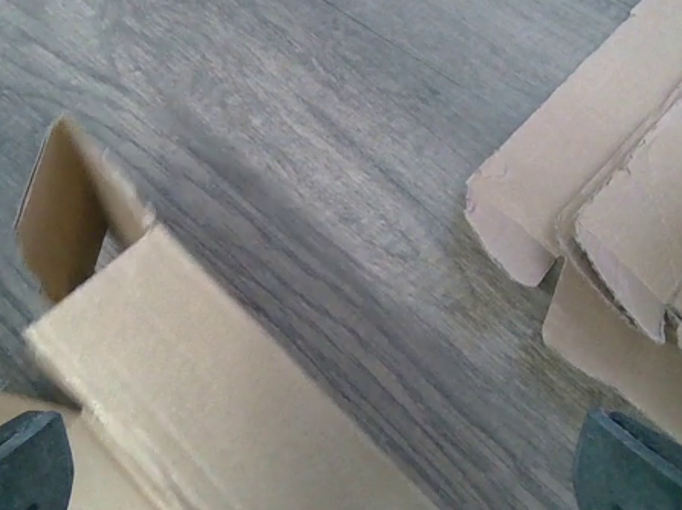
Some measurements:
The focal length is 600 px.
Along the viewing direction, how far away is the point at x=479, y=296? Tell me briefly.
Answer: Its depth is about 28.8 cm.
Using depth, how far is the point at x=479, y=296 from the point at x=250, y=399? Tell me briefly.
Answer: Just about 15.4 cm.
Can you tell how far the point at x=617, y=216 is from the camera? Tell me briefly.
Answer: Estimated at 29.7 cm.
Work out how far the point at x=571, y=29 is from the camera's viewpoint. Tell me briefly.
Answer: 37.3 cm, roughly.
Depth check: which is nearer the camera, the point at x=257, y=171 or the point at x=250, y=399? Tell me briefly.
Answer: The point at x=250, y=399 is nearer.
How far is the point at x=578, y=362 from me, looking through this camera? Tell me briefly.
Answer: Maybe 25.7 cm.
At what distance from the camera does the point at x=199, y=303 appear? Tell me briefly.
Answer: Close to 17.6 cm.
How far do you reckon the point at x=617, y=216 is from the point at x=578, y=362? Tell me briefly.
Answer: They're about 8.4 cm apart.
